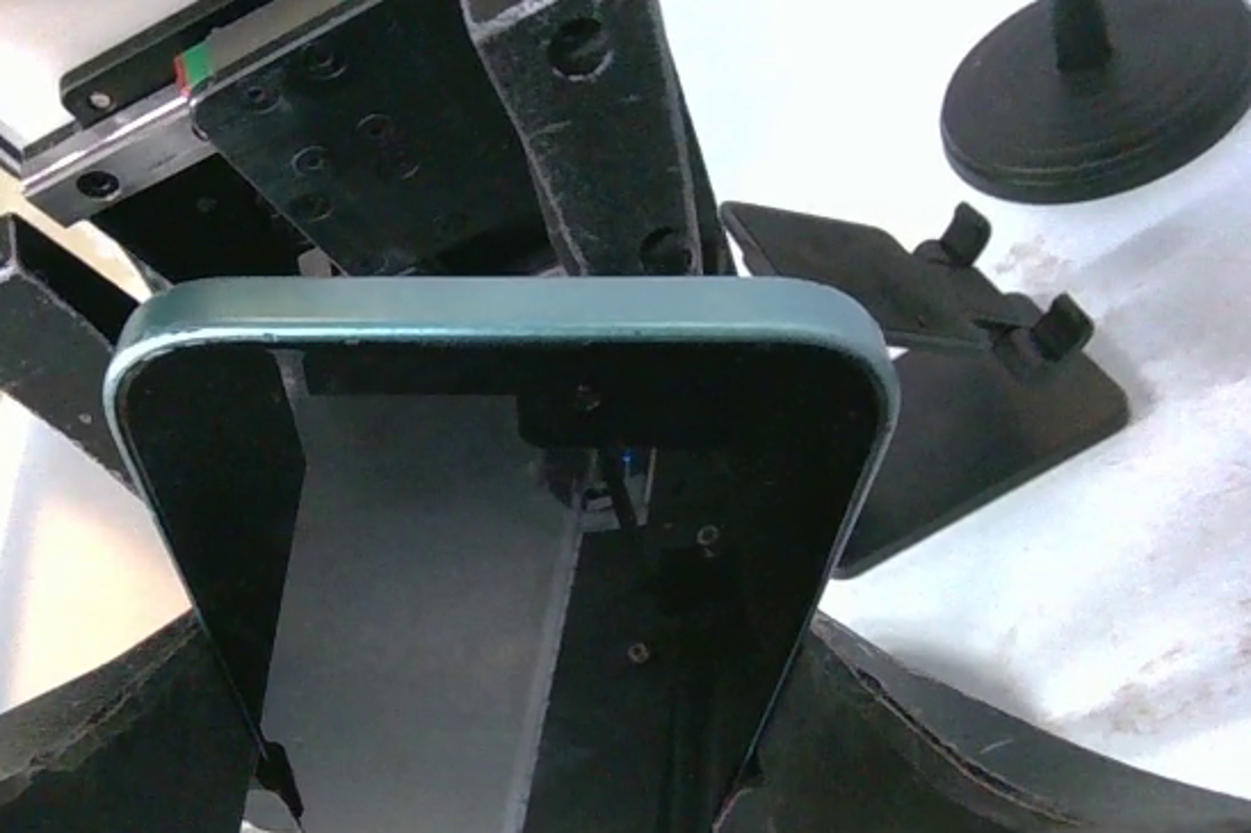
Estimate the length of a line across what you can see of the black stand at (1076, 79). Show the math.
True size ~ 10.6 cm
Edge pixels: (974, 48), (1232, 126)
Size in the image = sqrt((1232 - 974)**2 + (126 - 48)**2) = 270 px
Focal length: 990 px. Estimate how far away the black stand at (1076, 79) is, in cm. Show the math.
Distance = focal length * true size / size in the image = 990 * 10.6 / 270 = 38.9 cm
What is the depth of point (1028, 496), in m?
0.332
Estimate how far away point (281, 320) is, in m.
0.080
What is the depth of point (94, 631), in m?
0.599
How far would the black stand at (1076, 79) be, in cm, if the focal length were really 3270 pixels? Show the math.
Distance = focal length * true size / size in the image = 3270 * 10.6 / 270 = 128.4 cm
